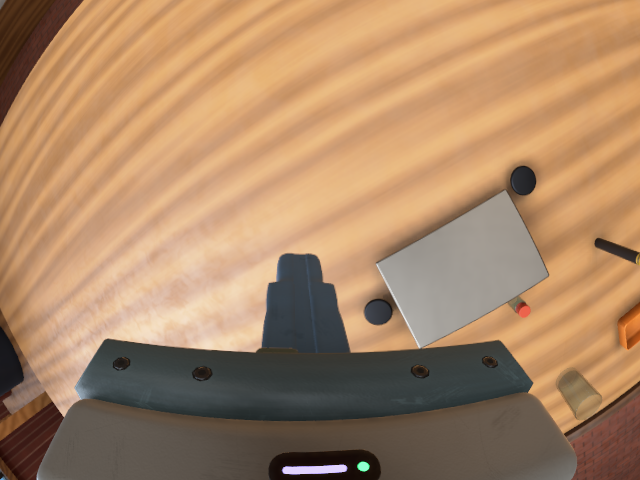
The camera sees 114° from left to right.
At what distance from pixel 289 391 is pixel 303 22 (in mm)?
461

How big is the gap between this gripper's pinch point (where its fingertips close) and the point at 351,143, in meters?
0.284

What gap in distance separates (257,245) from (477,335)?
35.0 cm

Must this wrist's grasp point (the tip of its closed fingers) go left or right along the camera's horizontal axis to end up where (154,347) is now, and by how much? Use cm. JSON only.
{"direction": "left", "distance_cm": 3.0}

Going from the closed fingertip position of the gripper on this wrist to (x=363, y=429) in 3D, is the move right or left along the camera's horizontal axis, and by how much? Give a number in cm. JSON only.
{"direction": "right", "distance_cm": 1.9}

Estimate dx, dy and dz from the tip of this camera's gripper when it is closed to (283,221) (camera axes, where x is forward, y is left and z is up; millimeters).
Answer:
(277, 39, 41)

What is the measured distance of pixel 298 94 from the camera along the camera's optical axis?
1.318ft

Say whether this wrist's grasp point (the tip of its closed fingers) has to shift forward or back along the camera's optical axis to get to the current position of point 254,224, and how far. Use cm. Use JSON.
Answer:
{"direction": "forward", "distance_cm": 28.5}

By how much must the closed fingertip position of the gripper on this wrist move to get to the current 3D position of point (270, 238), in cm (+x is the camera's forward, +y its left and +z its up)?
(28.5, 5.8, 1.8)

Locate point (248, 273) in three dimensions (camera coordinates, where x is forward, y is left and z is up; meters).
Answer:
(0.465, 0.105, -0.049)

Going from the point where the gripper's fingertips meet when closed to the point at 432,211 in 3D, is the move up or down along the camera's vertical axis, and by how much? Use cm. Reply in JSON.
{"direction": "up", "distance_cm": 5.3}

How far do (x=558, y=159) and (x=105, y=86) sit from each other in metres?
0.748

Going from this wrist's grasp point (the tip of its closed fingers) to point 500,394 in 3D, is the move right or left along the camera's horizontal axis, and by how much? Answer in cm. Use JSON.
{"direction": "right", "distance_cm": 5.4}

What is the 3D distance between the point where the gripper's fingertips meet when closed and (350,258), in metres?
0.276

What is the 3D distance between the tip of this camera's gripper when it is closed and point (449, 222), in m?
0.284

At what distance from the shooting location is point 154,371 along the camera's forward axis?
0.062 metres

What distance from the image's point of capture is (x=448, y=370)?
7.0cm

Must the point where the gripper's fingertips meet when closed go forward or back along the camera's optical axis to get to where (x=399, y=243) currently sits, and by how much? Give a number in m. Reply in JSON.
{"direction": "forward", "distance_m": 0.256}

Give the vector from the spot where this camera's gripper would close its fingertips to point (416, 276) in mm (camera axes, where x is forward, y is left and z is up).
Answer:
(231, -133, -31)

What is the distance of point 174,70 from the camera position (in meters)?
0.422
